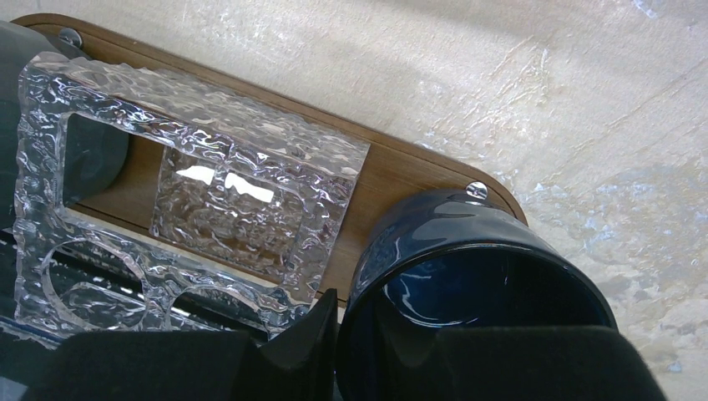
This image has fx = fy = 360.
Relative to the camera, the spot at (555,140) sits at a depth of two hundred two millimetres.
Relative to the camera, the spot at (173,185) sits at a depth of one hundred ninety-six millimetres.
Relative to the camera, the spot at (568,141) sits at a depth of two hundred one millimetres.
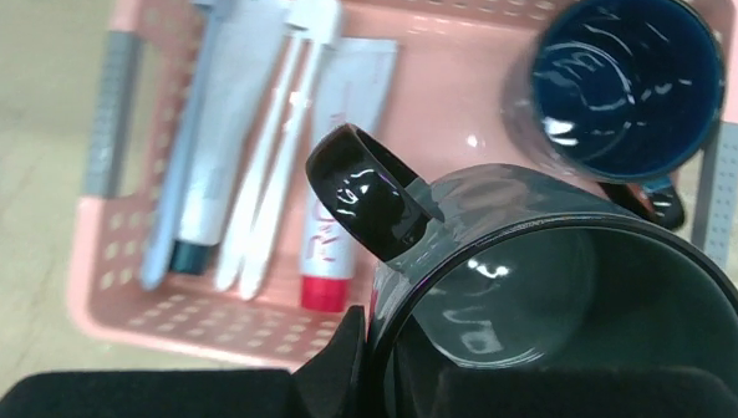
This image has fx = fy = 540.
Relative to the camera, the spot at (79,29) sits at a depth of three hundred forty-one millimetres.
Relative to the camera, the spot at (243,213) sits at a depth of three hundred twenty-four millimetres.
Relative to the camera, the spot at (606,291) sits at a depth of one hundred fifty-six millimetres.
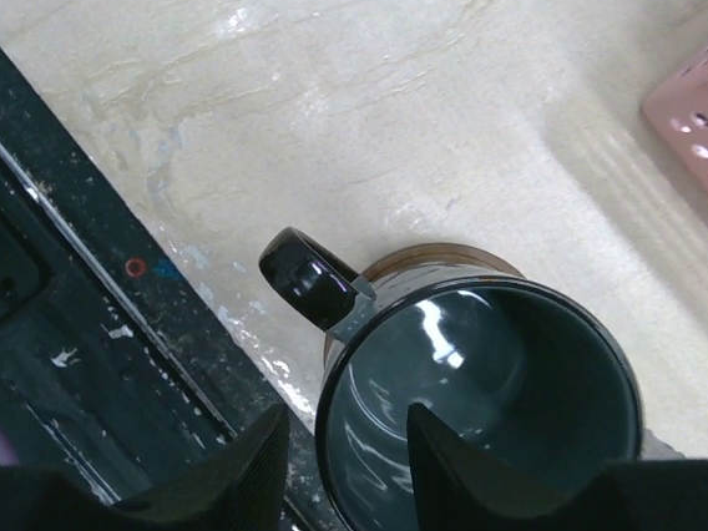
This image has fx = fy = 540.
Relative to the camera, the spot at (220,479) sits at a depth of eighty-six millimetres.
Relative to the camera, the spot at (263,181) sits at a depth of two hundred fifty-three millimetres.
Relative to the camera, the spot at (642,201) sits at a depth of two hundred fifty-four millimetres.
